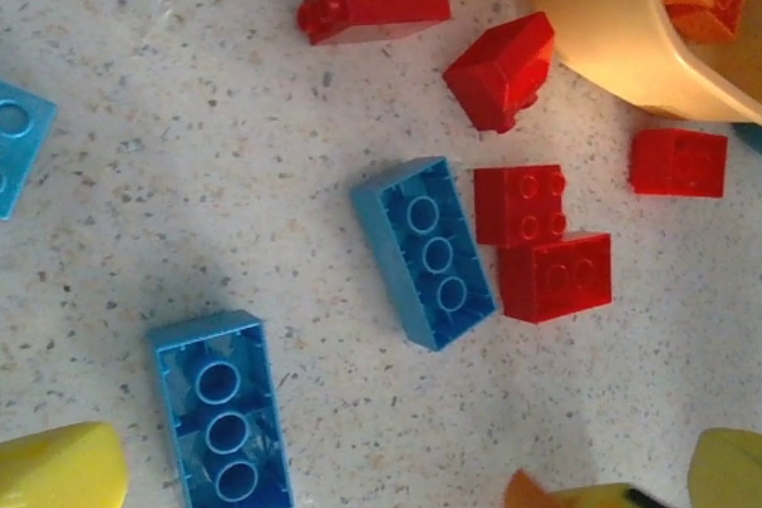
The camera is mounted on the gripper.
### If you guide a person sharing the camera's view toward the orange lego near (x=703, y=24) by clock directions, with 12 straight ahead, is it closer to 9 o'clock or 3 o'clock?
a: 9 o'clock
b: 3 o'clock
b: 3 o'clock

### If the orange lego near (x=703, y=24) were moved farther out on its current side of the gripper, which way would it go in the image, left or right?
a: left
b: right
b: right

